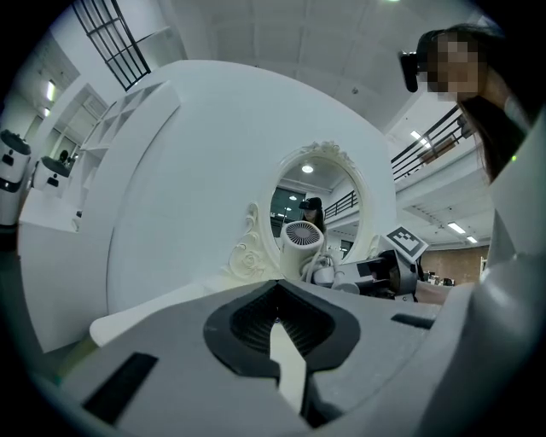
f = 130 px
**Question:** Work out how far the surface at column 358, row 250 is from the camera's viewpoint.
(A) 0.52 m
(B) 0.16 m
(C) 0.29 m
(D) 0.09 m
**Answer:** (A) 0.52 m

**Question:** The surface at column 336, row 171 or the dryer at pixel column 300, row 237, which one's closer?
(A) the dryer at pixel column 300, row 237
(B) the surface at column 336, row 171
**Answer:** (A) the dryer at pixel column 300, row 237

**Question:** The surface at column 207, row 165 is how far from the camera?
(A) 0.60 m
(B) 0.27 m
(C) 0.12 m
**Answer:** (A) 0.60 m

**Question:** Tell me the distance from the viewpoint to the surface at column 258, row 175.
(A) 0.36 m
(B) 0.96 m
(C) 0.59 m
**Answer:** (C) 0.59 m

**Question:** Tell me the distance from the viewpoint to the surface at column 210, row 305.
(A) 0.13 m
(B) 0.06 m
**Answer:** (B) 0.06 m

**Question:** What distance separates the surface at column 192, row 274 from the camera?
(A) 0.49 m
(B) 0.96 m
**Answer:** (A) 0.49 m

**Question:** the depth at the surface at column 298, row 133?
(A) 1.58 m
(B) 0.66 m
(C) 1.02 m
**Answer:** (B) 0.66 m

**Question:** how far away is the dryer at pixel column 300, row 237 from the surface at column 192, row 274
(A) 0.25 m
(B) 0.54 m
**Answer:** (B) 0.54 m

